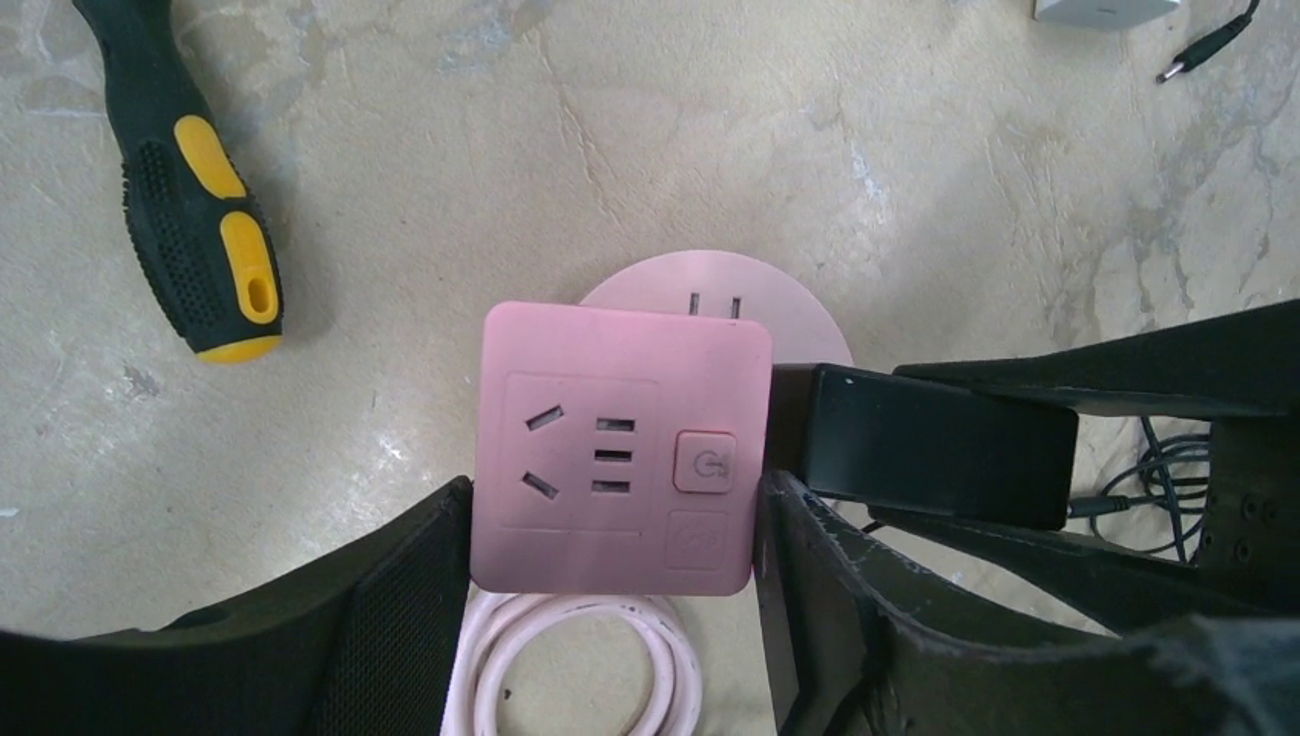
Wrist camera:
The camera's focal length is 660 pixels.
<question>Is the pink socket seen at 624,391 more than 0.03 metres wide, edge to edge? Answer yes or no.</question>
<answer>yes</answer>
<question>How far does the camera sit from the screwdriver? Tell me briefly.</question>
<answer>Looks like 0.161 metres.</answer>
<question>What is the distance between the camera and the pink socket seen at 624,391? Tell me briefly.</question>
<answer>Depth: 0.131 metres.</answer>
